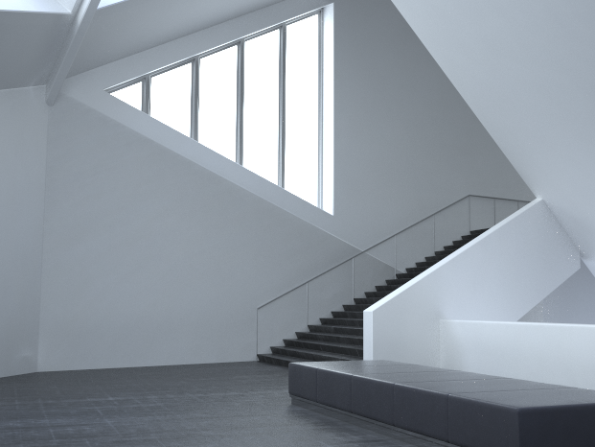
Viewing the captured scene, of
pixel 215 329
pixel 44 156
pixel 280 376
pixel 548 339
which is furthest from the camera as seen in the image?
pixel 215 329

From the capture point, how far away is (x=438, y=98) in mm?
25155

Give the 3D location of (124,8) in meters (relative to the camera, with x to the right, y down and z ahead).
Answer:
(-3.59, -4.47, 17.87)

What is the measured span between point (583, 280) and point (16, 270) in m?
16.3

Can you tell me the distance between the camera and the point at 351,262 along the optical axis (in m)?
22.8

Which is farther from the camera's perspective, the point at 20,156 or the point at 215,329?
the point at 215,329

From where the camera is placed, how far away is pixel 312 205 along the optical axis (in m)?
22.2

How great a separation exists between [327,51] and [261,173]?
401 cm

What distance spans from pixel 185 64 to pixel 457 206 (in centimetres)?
931

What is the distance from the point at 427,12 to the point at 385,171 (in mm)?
9033

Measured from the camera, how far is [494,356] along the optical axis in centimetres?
1393

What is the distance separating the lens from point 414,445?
838 centimetres

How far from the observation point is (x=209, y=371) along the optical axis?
697 inches

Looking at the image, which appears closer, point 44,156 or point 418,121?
point 44,156

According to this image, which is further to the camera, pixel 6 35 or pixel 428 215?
pixel 428 215

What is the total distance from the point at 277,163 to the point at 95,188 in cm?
527

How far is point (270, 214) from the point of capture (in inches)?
845

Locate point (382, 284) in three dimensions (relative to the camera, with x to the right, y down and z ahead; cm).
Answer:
(236, 168, 2340)

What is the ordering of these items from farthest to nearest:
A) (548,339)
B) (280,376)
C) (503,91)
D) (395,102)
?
(395,102) → (280,376) → (503,91) → (548,339)

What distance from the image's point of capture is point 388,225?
2367 cm

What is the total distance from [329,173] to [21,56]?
8999 millimetres

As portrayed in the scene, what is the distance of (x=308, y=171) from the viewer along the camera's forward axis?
23001 millimetres

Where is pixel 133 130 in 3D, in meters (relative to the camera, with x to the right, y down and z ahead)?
(-3.69, -2.10, 19.54)
